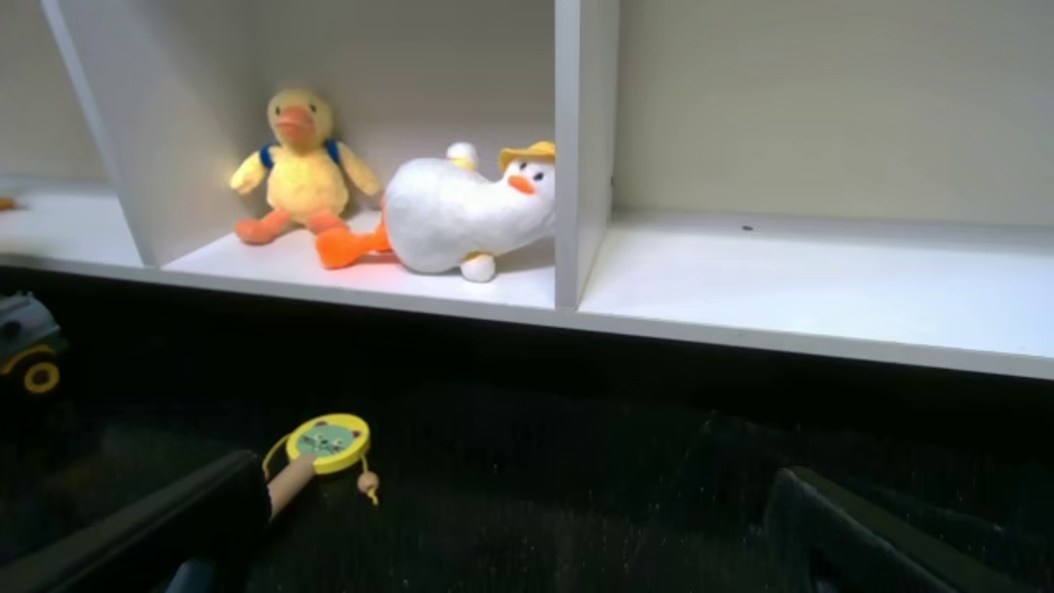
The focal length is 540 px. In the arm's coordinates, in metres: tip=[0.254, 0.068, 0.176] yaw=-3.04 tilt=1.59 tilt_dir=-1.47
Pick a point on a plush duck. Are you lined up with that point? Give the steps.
Plush duck: at (305, 158)
Going straight down, the gripper lands: below the picture
Offset right in the picture ≈ -0.187 m
Offset up in the picture ≈ 0.369 m
Picture right, in the arm's axes = (cos(yaw), sin(yaw)) = (cos(-3.04), sin(-3.04)) = (-0.995, -0.101)
Picture up, in the arm's axes = (-sin(yaw), cos(yaw)) = (0.101, -0.995)
Move = offset right × picture right + offset up × picture up = -0.187 × (-0.995, -0.101) + 0.369 × (0.101, -0.995) = (0.223, -0.348) m
Target = tip + move = (0.254, 0.068) + (0.223, -0.348) = (0.477, -0.280) m
Length of the move = √(0.223² + (-0.348)²) = 0.413 m
Lined up (within 0.02 m)? 0.413 ≥ 0.02, so no
